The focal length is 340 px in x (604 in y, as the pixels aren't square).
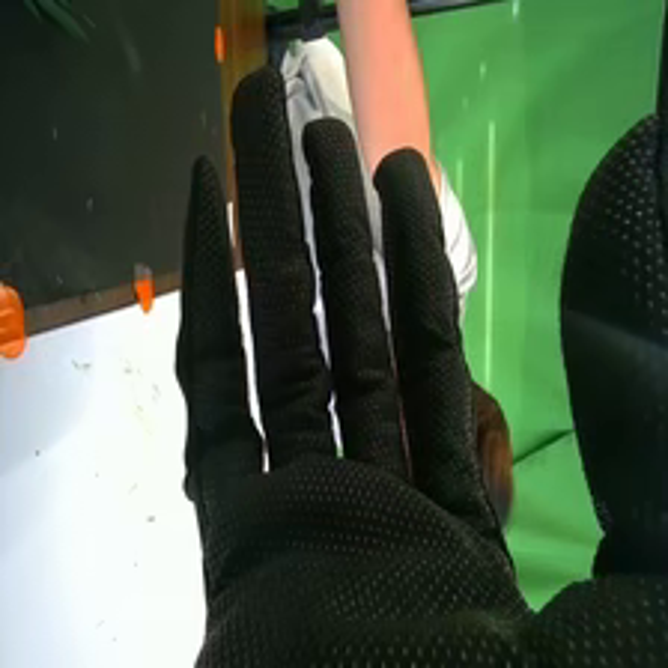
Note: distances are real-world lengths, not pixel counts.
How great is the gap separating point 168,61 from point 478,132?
3.778ft

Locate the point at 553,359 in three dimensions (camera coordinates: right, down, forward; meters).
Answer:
(0.768, 0.055, 1.190)

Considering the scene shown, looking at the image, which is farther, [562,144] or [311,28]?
[562,144]

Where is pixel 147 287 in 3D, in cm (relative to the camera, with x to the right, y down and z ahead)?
(-13.1, -1.7, 23.2)

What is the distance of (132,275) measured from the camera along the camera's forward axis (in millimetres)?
219

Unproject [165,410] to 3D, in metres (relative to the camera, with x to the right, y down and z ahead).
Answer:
(-0.128, 0.033, 0.249)

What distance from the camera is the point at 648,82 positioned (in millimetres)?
1020

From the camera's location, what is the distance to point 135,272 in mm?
222

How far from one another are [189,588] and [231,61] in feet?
0.97

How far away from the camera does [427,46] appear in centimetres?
118.1

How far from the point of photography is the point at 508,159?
1157 millimetres

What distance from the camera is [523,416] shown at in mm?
1278

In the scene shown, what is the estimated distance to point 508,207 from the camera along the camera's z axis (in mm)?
1167

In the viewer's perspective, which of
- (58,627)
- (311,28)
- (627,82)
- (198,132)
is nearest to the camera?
(58,627)

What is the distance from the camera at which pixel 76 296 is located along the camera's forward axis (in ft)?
0.58

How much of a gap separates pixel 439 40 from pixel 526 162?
0.38 m

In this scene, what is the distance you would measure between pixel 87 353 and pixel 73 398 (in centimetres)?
1.6

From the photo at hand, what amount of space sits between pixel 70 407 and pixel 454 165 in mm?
1238

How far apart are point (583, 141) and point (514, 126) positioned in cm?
20.5

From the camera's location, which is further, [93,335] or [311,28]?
[311,28]

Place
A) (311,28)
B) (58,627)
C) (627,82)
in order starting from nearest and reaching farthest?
1. (58,627)
2. (311,28)
3. (627,82)

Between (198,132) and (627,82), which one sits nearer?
(198,132)

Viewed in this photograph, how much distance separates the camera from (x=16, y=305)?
0.489ft
